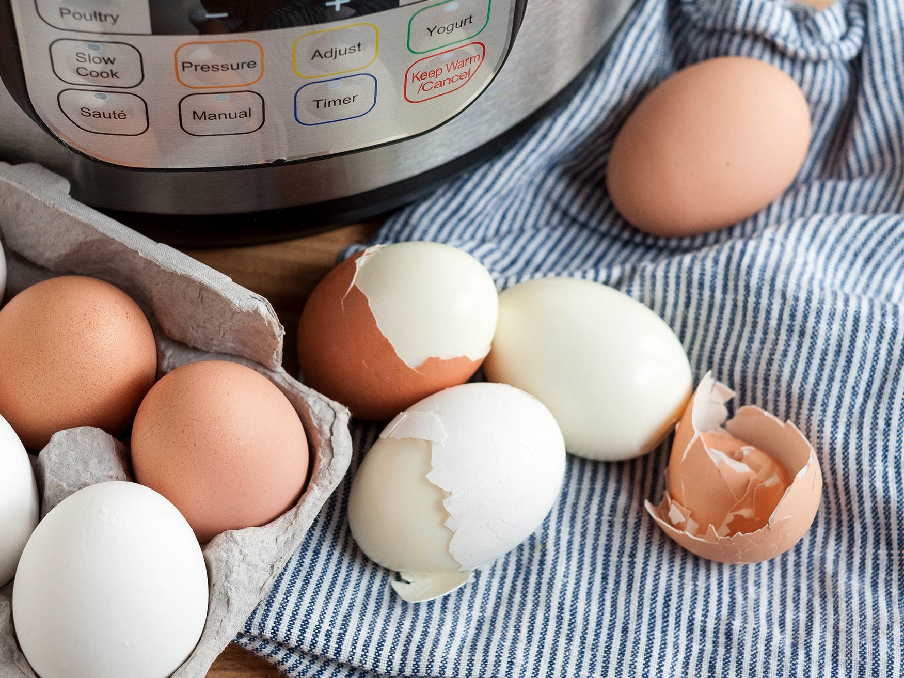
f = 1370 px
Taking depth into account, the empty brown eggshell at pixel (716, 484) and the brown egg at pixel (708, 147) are 10 centimeters apart.
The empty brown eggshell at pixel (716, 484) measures 4 centimeters across.
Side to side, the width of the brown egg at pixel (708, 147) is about 5 centimeters.
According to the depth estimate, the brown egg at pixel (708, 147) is 38 centimeters from the camera.
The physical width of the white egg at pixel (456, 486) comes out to 4 centimeters.
